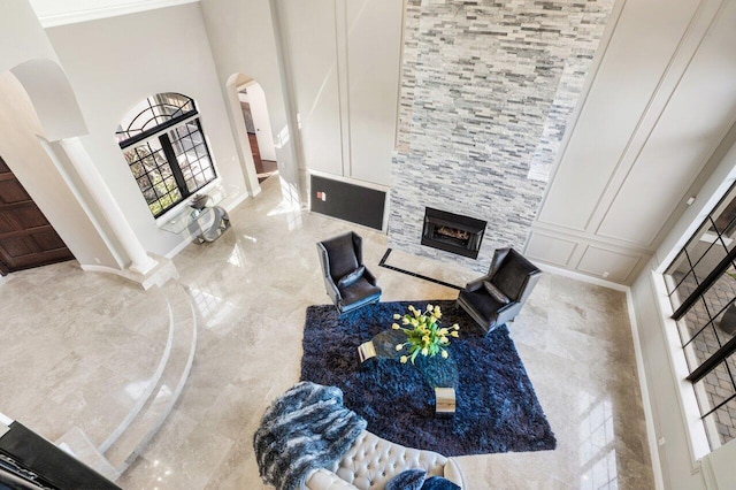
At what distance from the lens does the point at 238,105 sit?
23.2 ft

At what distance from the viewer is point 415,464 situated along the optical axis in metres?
3.48

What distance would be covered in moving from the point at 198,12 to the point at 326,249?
452 centimetres

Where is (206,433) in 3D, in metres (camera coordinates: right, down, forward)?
(-1.88, 2.18, 4.16)

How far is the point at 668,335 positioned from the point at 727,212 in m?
1.63

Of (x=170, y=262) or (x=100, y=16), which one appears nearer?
(x=100, y=16)

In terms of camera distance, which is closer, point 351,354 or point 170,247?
point 351,354

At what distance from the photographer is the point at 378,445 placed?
3.61 metres

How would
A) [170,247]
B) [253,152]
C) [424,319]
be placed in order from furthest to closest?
[253,152] > [170,247] > [424,319]

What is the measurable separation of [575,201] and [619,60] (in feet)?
6.34

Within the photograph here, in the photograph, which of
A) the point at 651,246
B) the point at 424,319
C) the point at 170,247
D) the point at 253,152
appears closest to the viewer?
the point at 424,319

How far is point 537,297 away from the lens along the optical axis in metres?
5.76

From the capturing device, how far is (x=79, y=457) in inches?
137

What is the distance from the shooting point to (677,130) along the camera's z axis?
174 inches

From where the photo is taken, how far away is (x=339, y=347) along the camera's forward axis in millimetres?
4980

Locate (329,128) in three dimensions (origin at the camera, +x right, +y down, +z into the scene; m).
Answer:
(-0.70, -2.12, 6.52)

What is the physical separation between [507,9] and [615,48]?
4.60 feet

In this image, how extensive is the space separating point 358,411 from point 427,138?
384 cm

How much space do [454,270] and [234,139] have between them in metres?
5.08

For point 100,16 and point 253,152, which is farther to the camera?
point 253,152

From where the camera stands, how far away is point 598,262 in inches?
227

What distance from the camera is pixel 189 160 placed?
22.3 feet

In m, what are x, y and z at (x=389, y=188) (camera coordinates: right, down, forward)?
(0.39, -1.05, 6.62)
